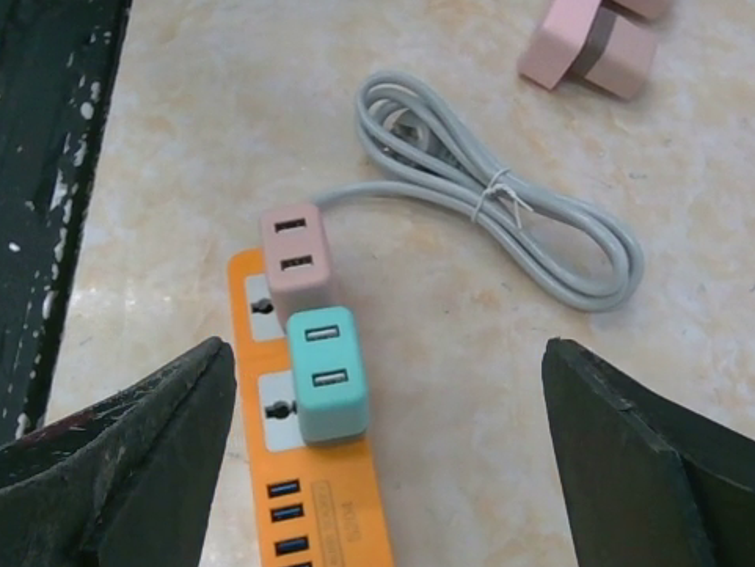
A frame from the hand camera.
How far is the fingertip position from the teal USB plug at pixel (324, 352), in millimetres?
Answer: approx. 103 mm
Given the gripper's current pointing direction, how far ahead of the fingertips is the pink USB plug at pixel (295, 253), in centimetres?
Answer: approx. 9.4 cm
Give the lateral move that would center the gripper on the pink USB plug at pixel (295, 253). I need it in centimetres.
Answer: left 4.1 cm
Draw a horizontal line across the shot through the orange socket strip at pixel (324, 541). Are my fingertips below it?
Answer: no
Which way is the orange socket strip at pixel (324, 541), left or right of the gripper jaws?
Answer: left
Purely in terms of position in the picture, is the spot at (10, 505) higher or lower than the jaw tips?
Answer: lower
